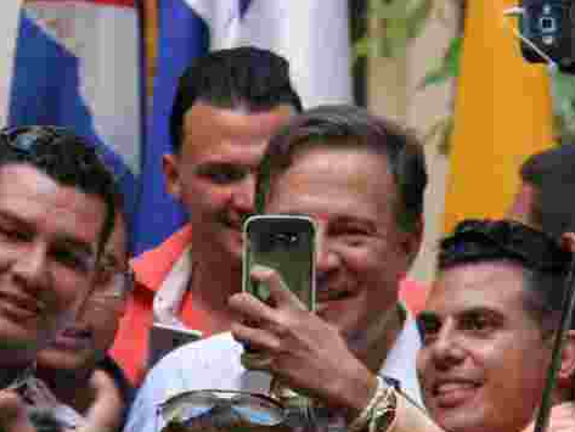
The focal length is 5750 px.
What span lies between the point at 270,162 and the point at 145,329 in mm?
1684

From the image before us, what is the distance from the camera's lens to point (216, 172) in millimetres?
13015

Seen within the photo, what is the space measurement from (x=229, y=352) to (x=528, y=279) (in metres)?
0.65

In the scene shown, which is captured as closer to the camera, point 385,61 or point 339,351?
point 339,351

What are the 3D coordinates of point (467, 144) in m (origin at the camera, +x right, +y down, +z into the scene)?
(0.47, -0.19, 15.00)

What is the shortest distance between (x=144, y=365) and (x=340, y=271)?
1896 millimetres

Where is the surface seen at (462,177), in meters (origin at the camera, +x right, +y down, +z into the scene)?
(0.46, -0.10, 15.02)

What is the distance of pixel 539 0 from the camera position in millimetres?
9962

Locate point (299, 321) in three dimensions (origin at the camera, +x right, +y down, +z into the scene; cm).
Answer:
(2, 19, 1047)

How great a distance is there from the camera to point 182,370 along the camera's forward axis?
11.9 m

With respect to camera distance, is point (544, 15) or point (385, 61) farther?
point (385, 61)

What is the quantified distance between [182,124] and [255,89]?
0.24 metres

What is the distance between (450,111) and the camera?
773 inches

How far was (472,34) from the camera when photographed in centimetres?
1510

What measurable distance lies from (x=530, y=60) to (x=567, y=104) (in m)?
6.68

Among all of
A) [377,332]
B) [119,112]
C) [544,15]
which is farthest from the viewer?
[119,112]

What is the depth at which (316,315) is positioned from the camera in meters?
10.7

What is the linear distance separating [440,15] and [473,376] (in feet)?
19.4

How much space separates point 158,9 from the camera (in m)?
15.3

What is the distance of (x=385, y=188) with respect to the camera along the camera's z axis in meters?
12.0

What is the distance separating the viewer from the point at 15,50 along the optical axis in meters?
15.0

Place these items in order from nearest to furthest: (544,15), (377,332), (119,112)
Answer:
(544,15), (377,332), (119,112)

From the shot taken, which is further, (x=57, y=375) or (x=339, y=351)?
(x=57, y=375)
